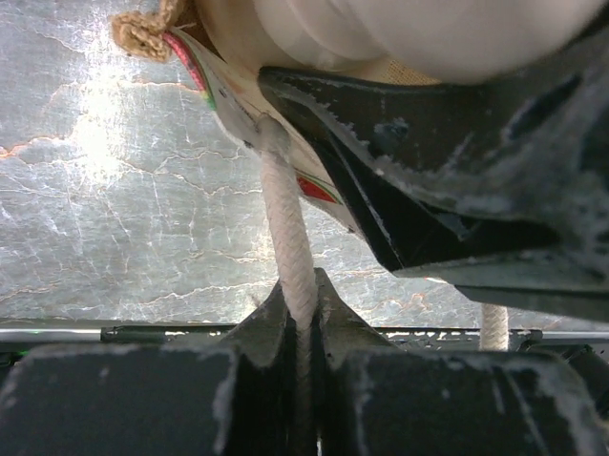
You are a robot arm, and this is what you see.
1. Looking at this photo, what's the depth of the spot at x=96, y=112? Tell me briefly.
8.7 inches or so.
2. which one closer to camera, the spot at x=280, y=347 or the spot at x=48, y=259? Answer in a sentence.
The spot at x=280, y=347 is in front.
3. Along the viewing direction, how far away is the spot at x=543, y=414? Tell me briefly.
1.2 inches or so.
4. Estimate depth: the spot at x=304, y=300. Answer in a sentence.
It's about 3.8 inches away.
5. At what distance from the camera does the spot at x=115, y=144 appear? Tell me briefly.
Looks like 9.1 inches.
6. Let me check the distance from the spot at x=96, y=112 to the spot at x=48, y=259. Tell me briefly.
Estimated: 4.3 inches.
